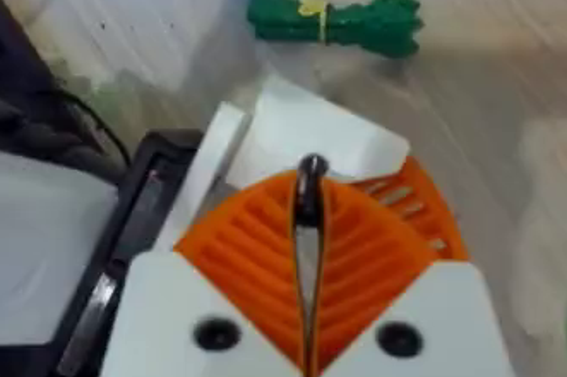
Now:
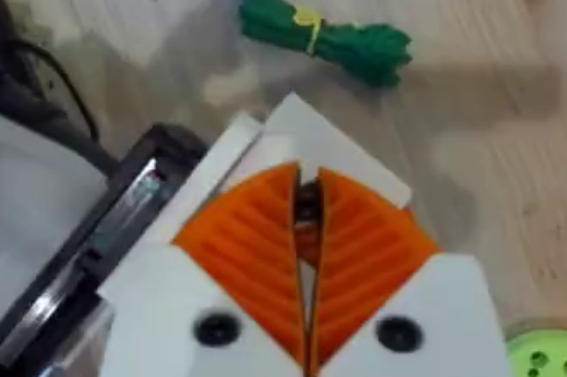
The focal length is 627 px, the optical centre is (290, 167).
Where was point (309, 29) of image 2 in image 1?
[316, 18]
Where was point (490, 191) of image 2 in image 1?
[537, 135]
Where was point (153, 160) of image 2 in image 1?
[154, 165]
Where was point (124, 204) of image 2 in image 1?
[138, 212]
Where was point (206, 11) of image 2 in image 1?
[220, 25]
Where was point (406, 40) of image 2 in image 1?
[415, 4]
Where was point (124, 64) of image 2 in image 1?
[157, 93]
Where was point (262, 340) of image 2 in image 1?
moved
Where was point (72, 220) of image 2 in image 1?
[93, 233]
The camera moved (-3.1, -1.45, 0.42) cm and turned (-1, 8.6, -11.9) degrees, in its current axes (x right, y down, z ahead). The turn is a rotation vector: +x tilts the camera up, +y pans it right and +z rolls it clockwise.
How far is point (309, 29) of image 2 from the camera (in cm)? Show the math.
In image 1: (316, 18)
Lens distortion: small
With the camera's turn undone = (316, 18) rotated by (1, -8.6, 11.9) degrees = (254, 5)
Disparity in x = 254 − 309 = -55 px
Pixels from centre = 254 − 290 = -36 px
Depth = (focal length × move right − pixels from centre × move ahead) ÷ disparity = (627 × (-3.1) − (-36) × 0.42) ÷ (-55) = (-1943.7 − (-15.12)) ÷ (-55) = -1928.58 ÷ (-55) = 35.1 cm
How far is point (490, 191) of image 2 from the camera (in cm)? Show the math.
In image 1: (537, 135)
Lens distortion: small
With the camera's turn undone = (537, 135) rotated by (1, -8.6, 11.9) degrees = (437, 166)
Disparity in x = 437 − 490 = -53 px
Pixels from centre = 437 − 290 = 147 px
Depth = (focal length × move right − pixels from centre × move ahead) ÷ disparity = (627 × (-3.1) − 147 × 0.42) ÷ (-53) = (-1943.7 − 61.74) ÷ (-53) = -2005.44 ÷ (-53) = 37.8 cm
